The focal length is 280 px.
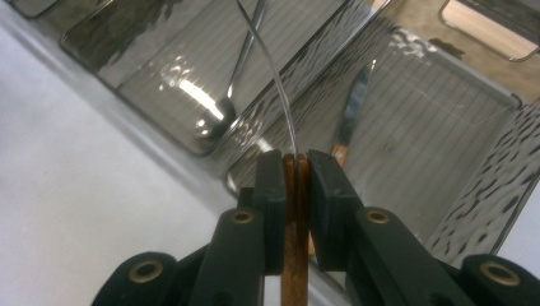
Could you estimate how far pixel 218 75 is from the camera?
0.933 feet

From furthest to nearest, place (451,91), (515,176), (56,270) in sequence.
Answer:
(451,91) → (56,270) → (515,176)

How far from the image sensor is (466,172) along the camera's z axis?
0.830ft

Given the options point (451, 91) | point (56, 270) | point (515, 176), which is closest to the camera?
point (515, 176)

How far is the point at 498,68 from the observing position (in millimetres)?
266

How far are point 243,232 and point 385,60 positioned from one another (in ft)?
0.929

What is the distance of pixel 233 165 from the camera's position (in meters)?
0.176

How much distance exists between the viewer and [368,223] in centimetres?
6.5

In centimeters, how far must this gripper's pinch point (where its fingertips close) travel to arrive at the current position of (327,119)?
16.7

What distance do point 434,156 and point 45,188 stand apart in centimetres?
36.2

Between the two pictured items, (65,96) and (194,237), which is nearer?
(194,237)

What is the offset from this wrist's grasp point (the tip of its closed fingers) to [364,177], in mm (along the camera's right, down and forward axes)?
(77, 16, 138)

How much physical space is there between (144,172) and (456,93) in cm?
31.5

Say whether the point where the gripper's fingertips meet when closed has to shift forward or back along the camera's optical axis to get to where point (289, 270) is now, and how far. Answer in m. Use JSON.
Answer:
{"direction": "back", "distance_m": 0.023}

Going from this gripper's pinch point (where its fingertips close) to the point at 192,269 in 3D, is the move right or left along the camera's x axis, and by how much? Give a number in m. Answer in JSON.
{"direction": "left", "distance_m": 0.026}

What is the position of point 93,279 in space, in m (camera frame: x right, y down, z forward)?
(-0.147, 0.106, 0.229)

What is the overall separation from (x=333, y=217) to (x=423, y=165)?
222 mm

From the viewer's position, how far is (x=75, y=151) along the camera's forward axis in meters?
0.263

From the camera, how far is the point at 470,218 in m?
0.206

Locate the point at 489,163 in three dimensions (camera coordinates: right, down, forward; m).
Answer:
(0.193, 0.010, 0.241)

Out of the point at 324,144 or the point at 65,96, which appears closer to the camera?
the point at 324,144

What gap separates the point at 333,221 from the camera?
72 millimetres

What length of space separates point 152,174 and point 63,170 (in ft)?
0.278

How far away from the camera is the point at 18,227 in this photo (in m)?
0.241

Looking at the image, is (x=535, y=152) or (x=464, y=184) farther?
(x=464, y=184)

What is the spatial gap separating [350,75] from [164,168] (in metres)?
0.203

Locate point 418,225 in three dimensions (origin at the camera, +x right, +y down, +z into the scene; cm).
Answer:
(12.9, 6.2, 23.9)
